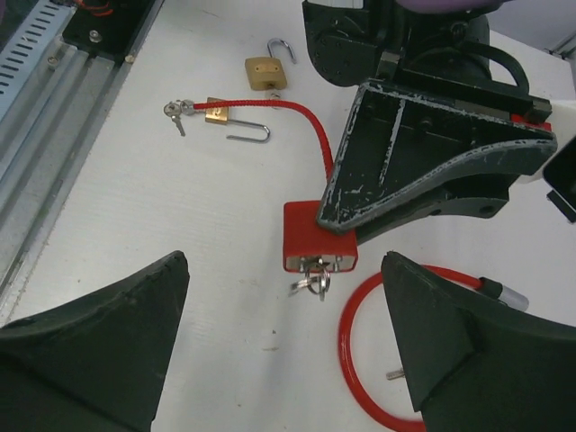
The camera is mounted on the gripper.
Side to side, the width of the square lock seen at (265,71) is about 4.7 cm.
When the square lock seen at (265,71) and the red lock seen at (309,243) are compared by distance to the camera, the closer is the red lock.
The silver key seen at (173,110) appears at a camera distance of 40.7 cm.
